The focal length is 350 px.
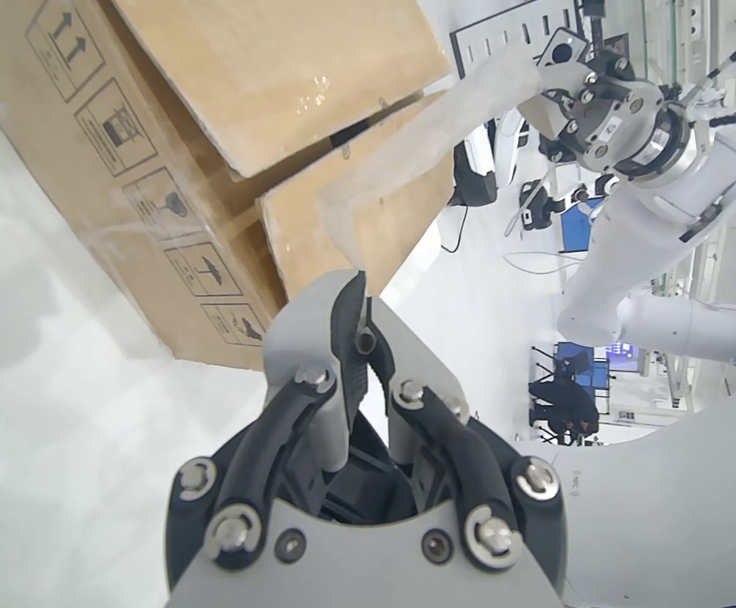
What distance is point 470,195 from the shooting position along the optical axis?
87.87 inches

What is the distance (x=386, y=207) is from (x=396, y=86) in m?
0.089

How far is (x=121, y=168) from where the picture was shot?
0.548 feet

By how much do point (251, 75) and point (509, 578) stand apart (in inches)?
7.59

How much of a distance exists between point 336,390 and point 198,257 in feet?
0.435

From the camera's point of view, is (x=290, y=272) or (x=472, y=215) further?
(x=472, y=215)

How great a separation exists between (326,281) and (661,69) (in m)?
7.280

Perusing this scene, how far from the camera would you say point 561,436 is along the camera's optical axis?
430.8 cm

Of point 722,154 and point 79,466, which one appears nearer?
point 79,466

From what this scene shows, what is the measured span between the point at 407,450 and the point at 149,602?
333mm

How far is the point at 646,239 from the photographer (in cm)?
39.1

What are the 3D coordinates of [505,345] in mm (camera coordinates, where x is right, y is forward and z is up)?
(1471, 3728, -442)

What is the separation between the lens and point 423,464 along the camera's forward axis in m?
0.082

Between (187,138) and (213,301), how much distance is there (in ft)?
0.296

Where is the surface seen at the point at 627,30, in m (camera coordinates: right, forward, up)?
(3.822, 4.745, 4.038)

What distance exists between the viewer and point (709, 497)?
33.5 cm

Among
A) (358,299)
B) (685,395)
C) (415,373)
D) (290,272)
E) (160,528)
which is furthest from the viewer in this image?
(685,395)

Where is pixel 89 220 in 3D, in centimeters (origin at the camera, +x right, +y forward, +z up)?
(-17.9, 21.6, 5.4)

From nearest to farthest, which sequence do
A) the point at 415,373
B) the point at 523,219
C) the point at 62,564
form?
the point at 415,373, the point at 62,564, the point at 523,219

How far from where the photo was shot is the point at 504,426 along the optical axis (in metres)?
3.551

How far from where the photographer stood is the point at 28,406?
0.724 feet

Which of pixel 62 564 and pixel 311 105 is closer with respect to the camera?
pixel 311 105

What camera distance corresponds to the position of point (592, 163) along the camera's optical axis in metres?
0.282
